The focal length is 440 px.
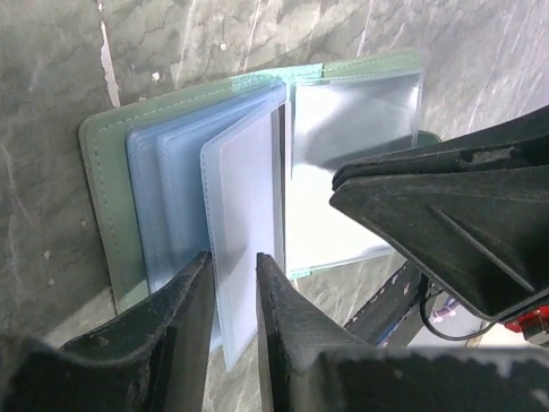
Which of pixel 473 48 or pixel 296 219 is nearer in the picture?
pixel 296 219

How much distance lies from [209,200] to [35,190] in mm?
49

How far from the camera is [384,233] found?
0.179m

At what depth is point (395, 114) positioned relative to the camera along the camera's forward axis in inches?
7.86

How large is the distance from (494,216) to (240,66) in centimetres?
10.5

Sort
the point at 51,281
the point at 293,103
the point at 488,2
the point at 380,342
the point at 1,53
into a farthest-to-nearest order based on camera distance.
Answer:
the point at 380,342 → the point at 488,2 → the point at 293,103 → the point at 51,281 → the point at 1,53

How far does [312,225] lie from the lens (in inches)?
8.10

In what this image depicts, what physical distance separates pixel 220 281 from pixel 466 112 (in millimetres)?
302

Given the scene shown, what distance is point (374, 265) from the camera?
0.321 meters

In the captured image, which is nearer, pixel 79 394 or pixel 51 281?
pixel 79 394

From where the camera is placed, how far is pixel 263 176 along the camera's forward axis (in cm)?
16.9

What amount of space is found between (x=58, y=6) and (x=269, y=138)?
0.085 metres

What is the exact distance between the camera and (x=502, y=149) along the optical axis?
0.545ft

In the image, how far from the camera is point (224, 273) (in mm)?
154

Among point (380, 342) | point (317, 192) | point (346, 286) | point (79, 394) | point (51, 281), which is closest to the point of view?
point (79, 394)

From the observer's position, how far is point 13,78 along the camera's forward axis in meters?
0.102

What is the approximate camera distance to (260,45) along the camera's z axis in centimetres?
16.3

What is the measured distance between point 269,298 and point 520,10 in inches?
16.17

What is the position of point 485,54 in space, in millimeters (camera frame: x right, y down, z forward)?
(168, -121, 361)

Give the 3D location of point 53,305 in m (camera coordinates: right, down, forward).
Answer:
(-0.066, 0.030, 0.129)

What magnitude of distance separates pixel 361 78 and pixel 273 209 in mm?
66

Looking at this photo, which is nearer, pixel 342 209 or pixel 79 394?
pixel 79 394

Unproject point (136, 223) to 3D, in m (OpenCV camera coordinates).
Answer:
(-0.044, 0.006, 0.138)
